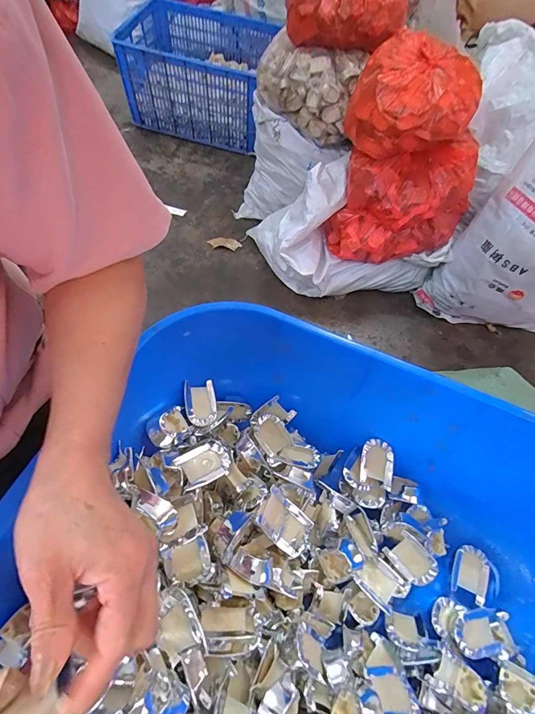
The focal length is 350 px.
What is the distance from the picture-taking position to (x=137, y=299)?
0.927 feet

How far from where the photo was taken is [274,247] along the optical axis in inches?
44.30

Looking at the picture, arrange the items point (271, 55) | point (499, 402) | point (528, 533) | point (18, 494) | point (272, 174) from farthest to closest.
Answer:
point (272, 174)
point (271, 55)
point (528, 533)
point (499, 402)
point (18, 494)

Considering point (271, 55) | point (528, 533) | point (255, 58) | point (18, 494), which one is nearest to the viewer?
point (18, 494)

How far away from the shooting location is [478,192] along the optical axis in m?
1.100

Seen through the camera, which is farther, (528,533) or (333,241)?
(333,241)

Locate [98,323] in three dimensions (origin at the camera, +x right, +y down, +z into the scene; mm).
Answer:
(-123, -25, 255)

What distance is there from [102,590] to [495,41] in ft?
5.611

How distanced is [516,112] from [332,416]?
1254mm

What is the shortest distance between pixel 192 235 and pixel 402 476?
3.620 ft

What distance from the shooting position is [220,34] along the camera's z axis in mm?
1499

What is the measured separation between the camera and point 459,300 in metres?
1.080

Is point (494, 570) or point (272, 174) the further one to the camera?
point (272, 174)

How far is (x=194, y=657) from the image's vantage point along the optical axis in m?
0.293

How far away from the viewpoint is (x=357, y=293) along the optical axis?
1.188 metres

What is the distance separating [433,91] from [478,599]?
996 millimetres

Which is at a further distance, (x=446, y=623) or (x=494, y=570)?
(x=494, y=570)

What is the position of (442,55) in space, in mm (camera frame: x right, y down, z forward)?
(418, -719, 836)

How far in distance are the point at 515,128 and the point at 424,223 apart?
461mm

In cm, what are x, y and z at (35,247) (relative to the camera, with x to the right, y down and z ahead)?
(-14.5, -6.8, 21.9)

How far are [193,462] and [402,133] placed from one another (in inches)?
36.13

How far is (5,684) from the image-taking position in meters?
0.178

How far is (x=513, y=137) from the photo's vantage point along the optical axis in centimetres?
106.3
